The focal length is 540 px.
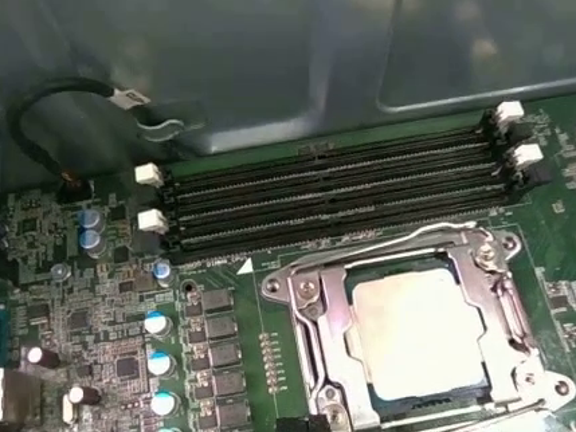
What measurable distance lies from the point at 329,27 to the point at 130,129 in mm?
84

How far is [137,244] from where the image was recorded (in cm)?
20.3

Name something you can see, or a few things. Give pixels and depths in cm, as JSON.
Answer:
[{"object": "cpu cover", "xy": [320, 324], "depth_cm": 19.4}]

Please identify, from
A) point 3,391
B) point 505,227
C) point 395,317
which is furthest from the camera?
point 505,227

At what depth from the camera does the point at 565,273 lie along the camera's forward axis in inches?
8.11

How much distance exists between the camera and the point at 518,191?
0.210m

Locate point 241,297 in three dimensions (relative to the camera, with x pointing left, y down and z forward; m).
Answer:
(0.018, 0.031, 0.203)

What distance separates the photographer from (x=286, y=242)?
211 mm

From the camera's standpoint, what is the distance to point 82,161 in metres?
0.216

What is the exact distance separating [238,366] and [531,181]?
130 millimetres

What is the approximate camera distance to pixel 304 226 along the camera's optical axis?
0.212 metres

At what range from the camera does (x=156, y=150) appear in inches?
8.68

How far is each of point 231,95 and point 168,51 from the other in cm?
3.4

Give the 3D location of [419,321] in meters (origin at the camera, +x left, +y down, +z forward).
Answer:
(-0.047, 0.038, 0.191)

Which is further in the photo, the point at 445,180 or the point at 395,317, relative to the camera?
the point at 445,180

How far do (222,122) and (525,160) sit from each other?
0.119m

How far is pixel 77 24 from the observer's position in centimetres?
15.8

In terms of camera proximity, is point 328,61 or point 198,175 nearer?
point 328,61
